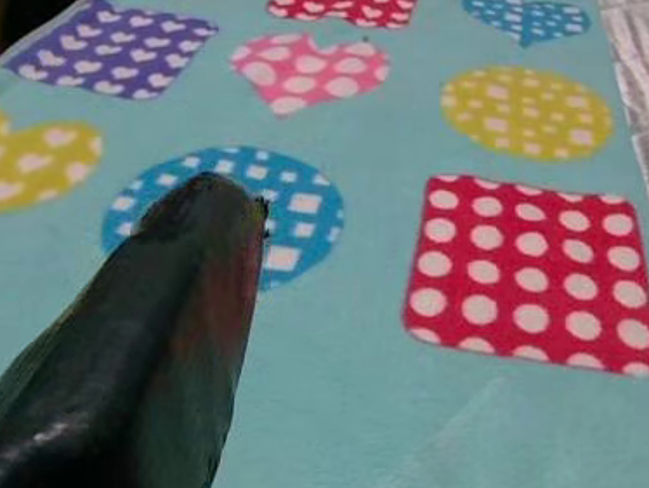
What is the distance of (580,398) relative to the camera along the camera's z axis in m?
0.34

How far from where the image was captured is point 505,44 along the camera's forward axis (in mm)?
613

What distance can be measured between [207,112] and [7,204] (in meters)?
0.14

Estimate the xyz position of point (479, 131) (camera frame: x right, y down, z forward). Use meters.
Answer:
(0.114, -0.082, 0.505)

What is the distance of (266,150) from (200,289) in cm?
40.8

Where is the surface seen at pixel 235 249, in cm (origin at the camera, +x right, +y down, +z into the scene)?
(-1.1, 0.1, 8.9)

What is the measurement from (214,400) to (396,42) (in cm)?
55.9

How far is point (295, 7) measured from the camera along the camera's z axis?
646 mm

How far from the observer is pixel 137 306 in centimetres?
6.8

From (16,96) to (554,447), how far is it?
416mm

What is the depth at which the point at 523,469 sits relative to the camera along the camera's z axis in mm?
305

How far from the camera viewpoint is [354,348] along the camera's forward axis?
0.36m

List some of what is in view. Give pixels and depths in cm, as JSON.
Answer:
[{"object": "cloth", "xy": [512, 138], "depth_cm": 49.8}]

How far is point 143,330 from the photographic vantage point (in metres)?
0.07

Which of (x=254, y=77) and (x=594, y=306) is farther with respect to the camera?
(x=254, y=77)

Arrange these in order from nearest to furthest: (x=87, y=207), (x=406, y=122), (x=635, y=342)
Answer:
(x=635, y=342) < (x=87, y=207) < (x=406, y=122)

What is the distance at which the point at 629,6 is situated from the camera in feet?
2.31

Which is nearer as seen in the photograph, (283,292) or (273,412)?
(273,412)
